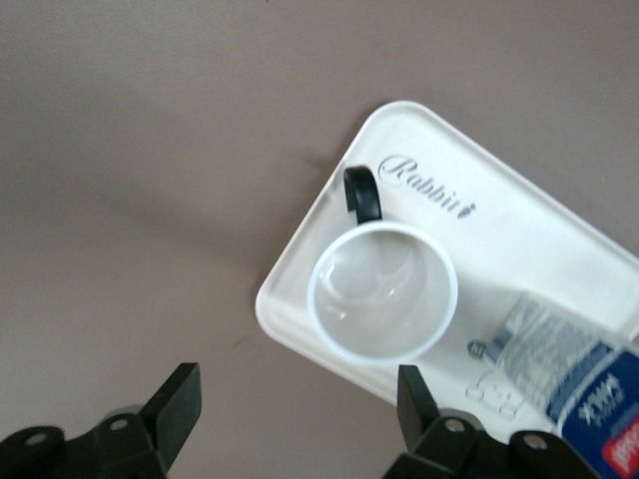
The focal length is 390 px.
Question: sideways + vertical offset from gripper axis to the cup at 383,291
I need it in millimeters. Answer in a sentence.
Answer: In the plane at right angles to the fingers, the tool must move to align with the cup at 383,291 by 62 mm right and 7 mm up.

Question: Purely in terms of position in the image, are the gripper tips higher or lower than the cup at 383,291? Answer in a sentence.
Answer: The gripper tips are lower in the image.

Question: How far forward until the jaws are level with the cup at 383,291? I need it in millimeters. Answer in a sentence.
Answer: The along-axis distance from the fingertips to the cup at 383,291 works out to 165 mm.

